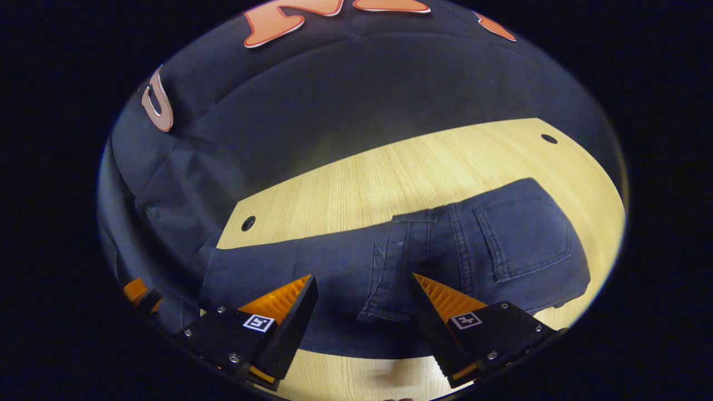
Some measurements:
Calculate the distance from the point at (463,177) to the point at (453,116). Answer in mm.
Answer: 209 mm
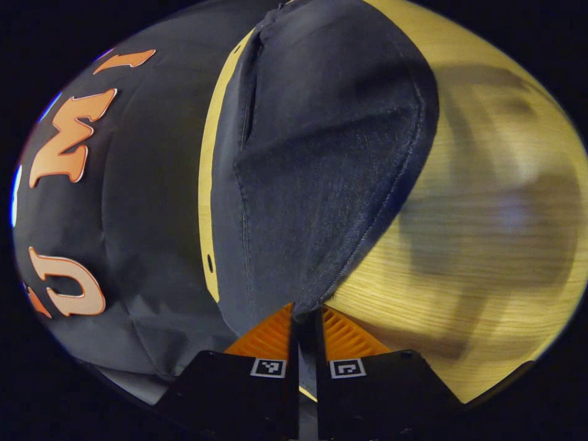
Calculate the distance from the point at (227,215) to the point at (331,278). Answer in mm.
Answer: 234 mm
